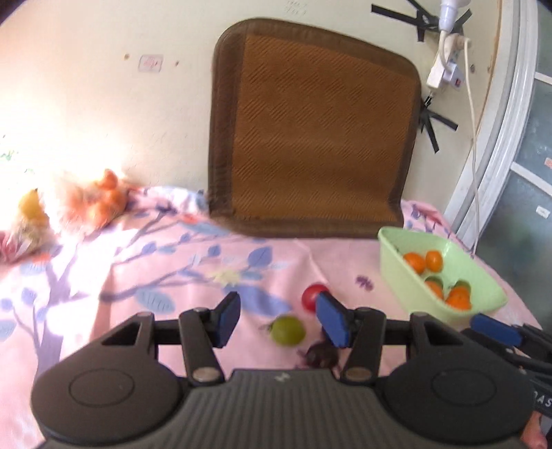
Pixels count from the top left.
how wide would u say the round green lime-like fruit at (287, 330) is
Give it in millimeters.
28 millimeters wide.
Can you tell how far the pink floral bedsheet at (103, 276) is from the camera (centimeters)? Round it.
Approximately 20 centimeters.
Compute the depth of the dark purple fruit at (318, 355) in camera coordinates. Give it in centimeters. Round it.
Depth: 18 centimeters.
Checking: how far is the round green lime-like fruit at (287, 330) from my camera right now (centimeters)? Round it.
The depth is 19 centimeters.
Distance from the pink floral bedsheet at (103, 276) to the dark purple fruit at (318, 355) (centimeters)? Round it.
My estimate is 21 centimeters.
